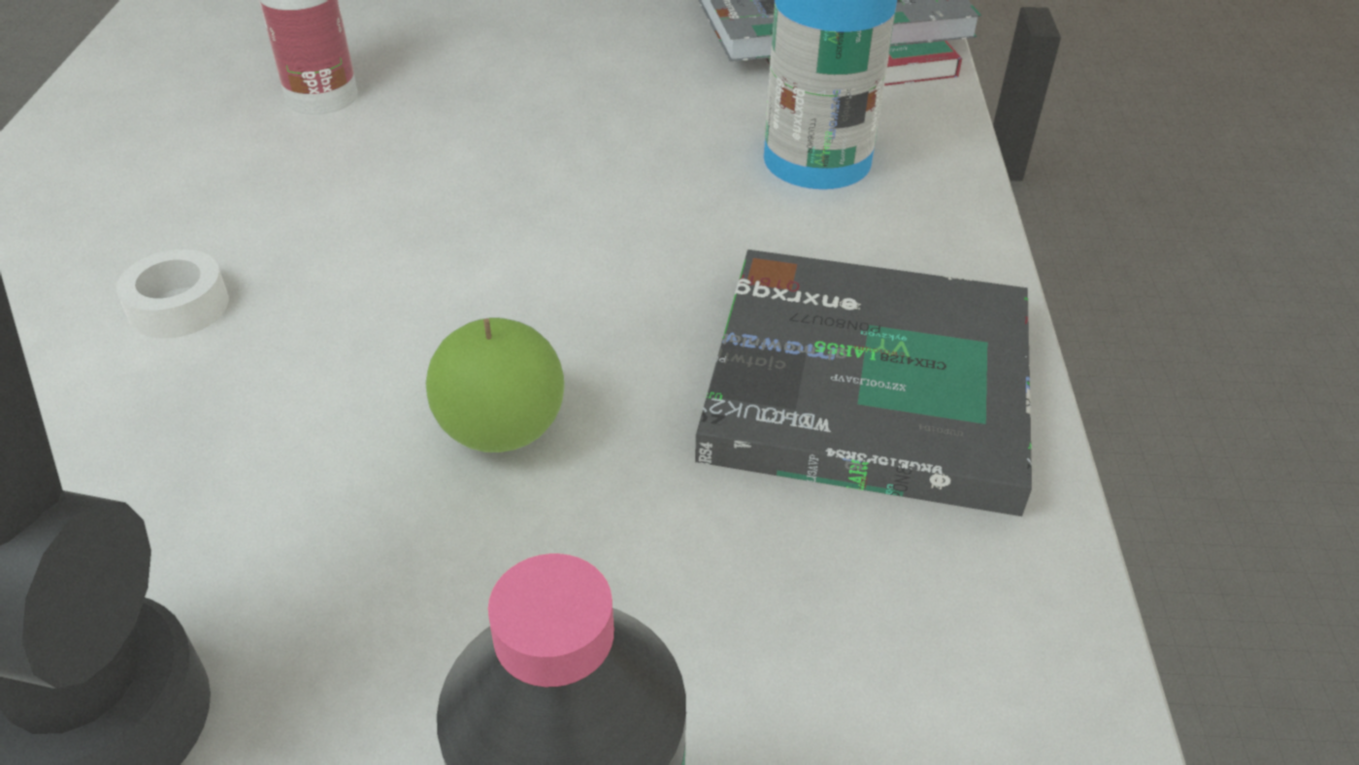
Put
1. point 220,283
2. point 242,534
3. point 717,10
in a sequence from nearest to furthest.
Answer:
point 242,534 < point 220,283 < point 717,10

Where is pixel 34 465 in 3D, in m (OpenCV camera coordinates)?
(-0.188, 0.024, 0.323)

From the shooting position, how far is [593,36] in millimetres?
809

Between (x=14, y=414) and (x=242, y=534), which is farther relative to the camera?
(x=242, y=534)

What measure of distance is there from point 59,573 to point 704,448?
0.861 ft

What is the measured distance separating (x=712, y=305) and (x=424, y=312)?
152mm

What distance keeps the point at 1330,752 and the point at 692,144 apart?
105.3 cm

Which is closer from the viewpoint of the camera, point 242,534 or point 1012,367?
point 242,534

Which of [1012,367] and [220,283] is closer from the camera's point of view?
[1012,367]

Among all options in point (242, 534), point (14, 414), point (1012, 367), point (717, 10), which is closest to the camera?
point (14, 414)

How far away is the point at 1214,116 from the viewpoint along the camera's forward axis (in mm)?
2221

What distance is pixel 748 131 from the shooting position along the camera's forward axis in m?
0.718

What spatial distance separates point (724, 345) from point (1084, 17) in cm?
232.5

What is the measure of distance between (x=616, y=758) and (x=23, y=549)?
0.601 feet

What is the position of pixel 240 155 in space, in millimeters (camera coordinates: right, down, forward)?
(-273, -141, 691)

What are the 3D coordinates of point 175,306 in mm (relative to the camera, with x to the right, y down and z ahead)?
(-253, -38, 557)

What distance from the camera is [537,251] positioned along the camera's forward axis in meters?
0.624

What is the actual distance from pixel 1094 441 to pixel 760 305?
45.60 inches

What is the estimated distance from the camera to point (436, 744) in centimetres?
41.0

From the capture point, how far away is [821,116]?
63.7 cm

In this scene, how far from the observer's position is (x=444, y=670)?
1.417 ft

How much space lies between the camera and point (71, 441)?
1.694 ft

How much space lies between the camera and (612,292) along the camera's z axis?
0.599 meters
